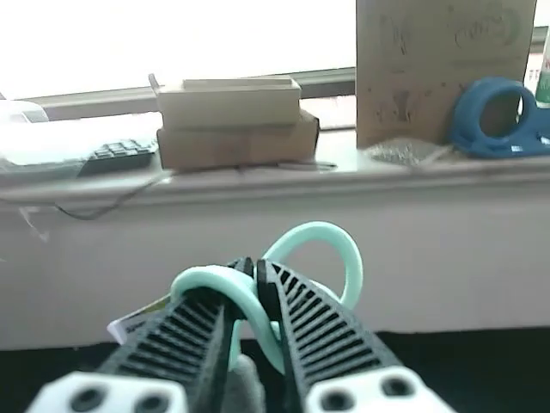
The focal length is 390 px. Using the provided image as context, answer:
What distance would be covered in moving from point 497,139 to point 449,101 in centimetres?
6.2

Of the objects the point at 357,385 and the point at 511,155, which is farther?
the point at 511,155

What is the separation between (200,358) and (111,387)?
0.89 inches

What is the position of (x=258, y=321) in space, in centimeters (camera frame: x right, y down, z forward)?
(-0.8, 3.5, 11.9)

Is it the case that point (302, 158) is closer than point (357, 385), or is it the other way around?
point (357, 385)

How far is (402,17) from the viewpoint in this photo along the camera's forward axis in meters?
0.37

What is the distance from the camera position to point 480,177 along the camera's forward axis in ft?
1.24

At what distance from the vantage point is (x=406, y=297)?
450 mm

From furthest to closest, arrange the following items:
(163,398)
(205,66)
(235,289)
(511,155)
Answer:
(205,66) > (511,155) > (235,289) > (163,398)

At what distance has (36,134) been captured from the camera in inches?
19.37

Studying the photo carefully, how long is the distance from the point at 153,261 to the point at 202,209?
93 millimetres

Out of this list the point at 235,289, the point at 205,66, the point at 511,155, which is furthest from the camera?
the point at 205,66

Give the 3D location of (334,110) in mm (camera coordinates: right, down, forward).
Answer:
(74, -143, 579)

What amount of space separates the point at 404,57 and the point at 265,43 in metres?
0.32

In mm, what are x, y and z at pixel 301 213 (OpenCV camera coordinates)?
(17, 8, 407)

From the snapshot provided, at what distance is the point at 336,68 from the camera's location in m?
0.65

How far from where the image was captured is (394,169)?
0.38 meters

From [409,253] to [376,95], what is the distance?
17.3cm

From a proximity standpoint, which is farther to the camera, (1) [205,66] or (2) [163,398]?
(1) [205,66]

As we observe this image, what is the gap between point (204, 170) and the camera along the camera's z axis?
1.312 feet

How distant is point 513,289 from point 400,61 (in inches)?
11.02

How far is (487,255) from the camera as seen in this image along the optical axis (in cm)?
41.9

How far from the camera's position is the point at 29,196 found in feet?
1.31
